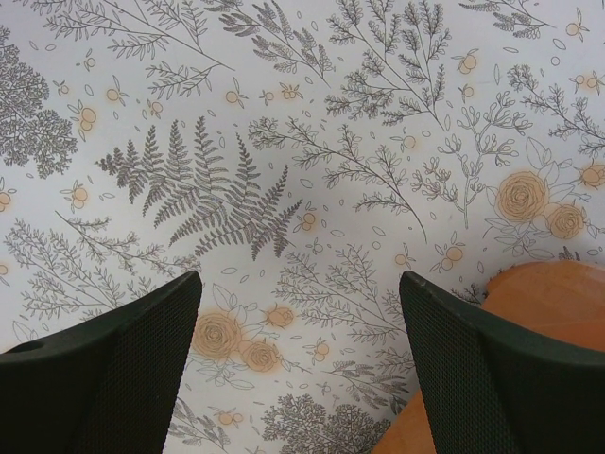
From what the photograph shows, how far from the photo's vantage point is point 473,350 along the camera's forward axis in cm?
8.6

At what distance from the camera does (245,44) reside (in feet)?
0.866

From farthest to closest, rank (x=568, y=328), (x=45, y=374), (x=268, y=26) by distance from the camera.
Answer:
(x=268, y=26) > (x=568, y=328) > (x=45, y=374)

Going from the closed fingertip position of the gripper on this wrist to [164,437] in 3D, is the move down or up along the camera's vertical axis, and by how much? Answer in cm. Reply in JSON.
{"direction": "down", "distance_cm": 4.4}

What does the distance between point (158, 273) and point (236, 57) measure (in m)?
0.176

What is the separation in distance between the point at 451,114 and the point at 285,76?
0.410 feet

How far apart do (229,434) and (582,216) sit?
34.1 centimetres

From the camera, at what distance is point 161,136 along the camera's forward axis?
0.907ft

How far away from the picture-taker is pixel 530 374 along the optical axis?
64mm

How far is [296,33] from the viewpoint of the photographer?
0.860 feet

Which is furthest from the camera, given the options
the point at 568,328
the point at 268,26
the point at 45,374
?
the point at 268,26

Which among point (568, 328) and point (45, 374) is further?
point (568, 328)

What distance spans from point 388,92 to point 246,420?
0.958ft

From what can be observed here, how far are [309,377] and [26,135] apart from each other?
0.292 metres

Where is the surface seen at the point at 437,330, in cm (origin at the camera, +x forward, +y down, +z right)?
(10.9, 2.9, 4.0)

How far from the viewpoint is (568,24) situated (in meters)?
0.259

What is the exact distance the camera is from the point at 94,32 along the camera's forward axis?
26.3 centimetres

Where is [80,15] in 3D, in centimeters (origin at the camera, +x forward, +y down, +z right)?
(26.1, -15.3, -15.8)

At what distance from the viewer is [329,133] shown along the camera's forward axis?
27.5 cm

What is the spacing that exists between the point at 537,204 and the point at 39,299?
40.4 centimetres

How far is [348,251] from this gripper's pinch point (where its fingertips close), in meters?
0.147

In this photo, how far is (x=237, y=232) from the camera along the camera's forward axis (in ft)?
0.949

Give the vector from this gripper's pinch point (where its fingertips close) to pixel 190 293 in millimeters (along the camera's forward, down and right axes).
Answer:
(-12, 4, -40)

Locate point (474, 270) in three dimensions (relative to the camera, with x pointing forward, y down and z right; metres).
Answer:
(0.293, 0.031, 0.135)

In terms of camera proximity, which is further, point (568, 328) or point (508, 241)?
point (508, 241)

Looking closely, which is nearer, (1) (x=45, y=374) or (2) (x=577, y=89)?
(1) (x=45, y=374)

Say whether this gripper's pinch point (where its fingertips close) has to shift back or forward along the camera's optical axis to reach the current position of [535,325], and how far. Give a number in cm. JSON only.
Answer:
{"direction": "forward", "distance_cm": 6.1}
